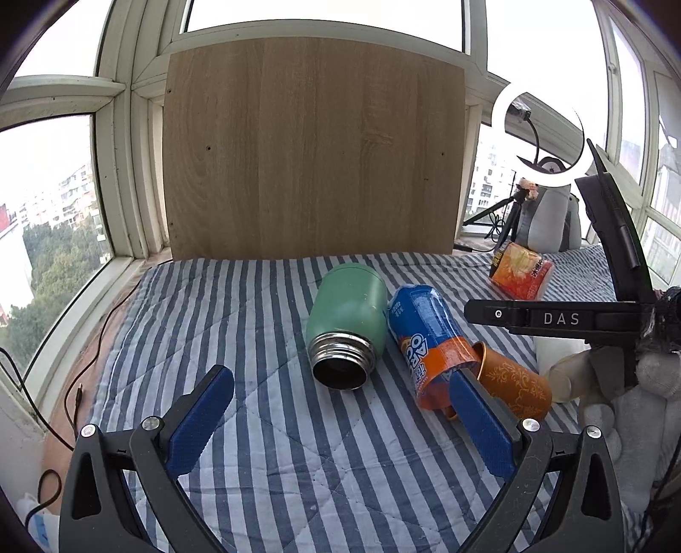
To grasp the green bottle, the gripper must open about 2.8 inches.
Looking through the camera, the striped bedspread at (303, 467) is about 6.2 inches away.
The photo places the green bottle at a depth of 8.1 inches.
